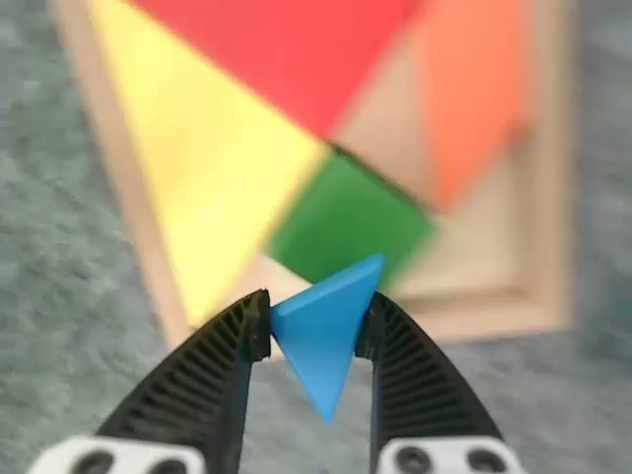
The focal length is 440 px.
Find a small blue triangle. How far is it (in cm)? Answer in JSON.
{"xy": [322, 342], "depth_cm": 12.1}
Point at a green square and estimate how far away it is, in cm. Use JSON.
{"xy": [352, 212], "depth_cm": 13.3}
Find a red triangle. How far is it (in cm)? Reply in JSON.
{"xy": [286, 49], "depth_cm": 11.9}
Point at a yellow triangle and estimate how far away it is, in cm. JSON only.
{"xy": [207, 179], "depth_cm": 13.3}
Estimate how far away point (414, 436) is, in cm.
8.0
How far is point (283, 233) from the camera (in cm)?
13.5
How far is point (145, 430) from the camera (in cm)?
7.8
